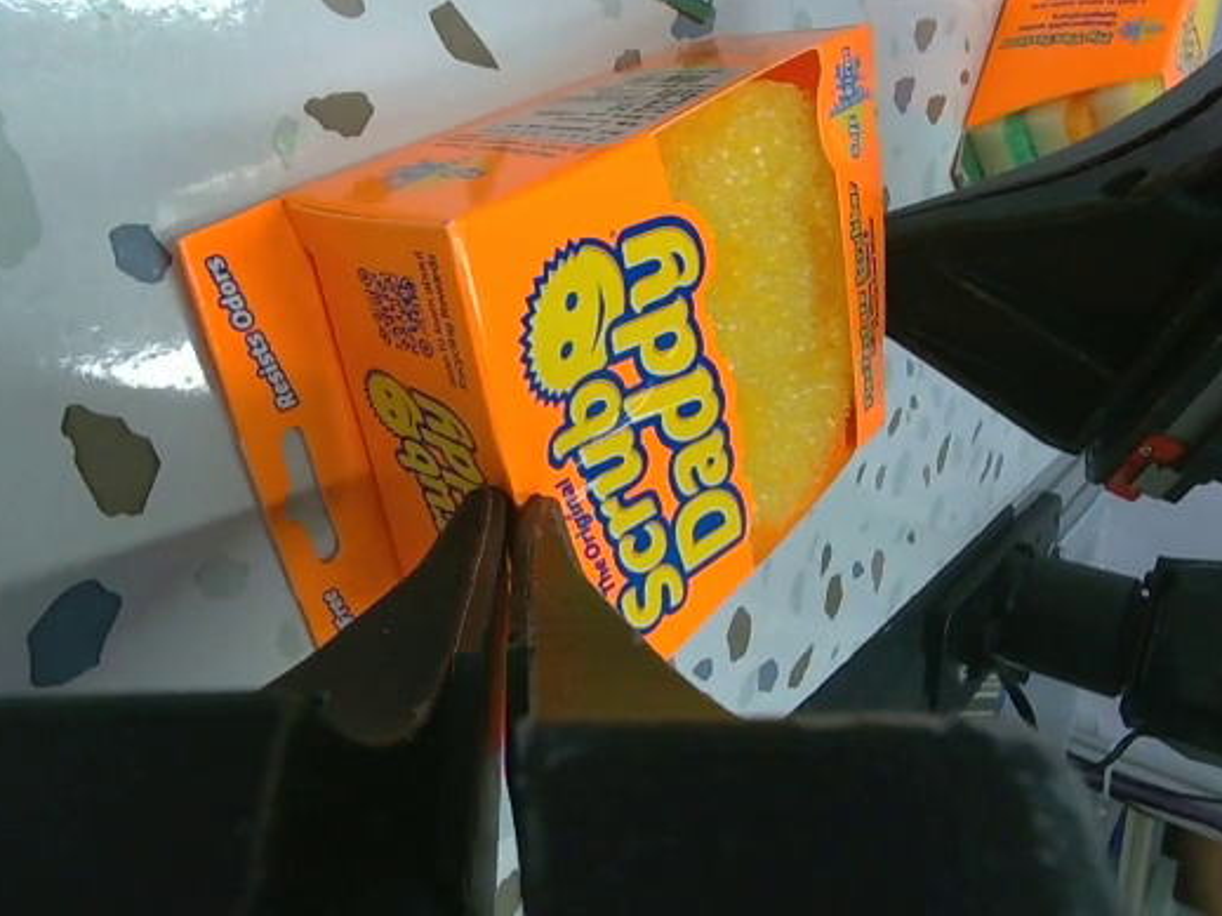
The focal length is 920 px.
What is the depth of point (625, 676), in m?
0.08
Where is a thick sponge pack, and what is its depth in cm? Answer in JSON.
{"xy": [745, 161], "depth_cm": 17.1}
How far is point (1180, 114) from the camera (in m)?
0.19
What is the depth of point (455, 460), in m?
0.14
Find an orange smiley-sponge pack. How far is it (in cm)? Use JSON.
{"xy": [599, 297], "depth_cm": 14.5}
